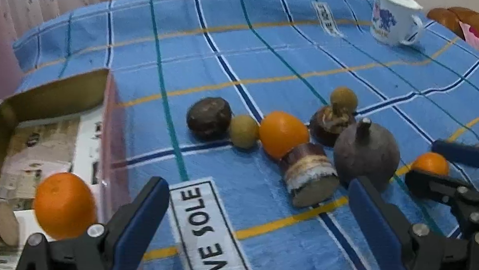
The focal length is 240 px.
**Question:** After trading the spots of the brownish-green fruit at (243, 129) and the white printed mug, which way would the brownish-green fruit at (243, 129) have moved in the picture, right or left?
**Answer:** right

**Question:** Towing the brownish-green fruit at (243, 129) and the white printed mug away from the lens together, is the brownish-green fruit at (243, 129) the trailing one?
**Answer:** yes

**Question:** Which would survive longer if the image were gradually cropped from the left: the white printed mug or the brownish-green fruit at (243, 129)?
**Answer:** the white printed mug

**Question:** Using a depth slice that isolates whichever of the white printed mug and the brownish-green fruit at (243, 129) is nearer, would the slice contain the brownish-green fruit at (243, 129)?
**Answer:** yes

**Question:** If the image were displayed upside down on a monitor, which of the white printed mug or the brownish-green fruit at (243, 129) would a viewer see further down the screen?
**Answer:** the white printed mug

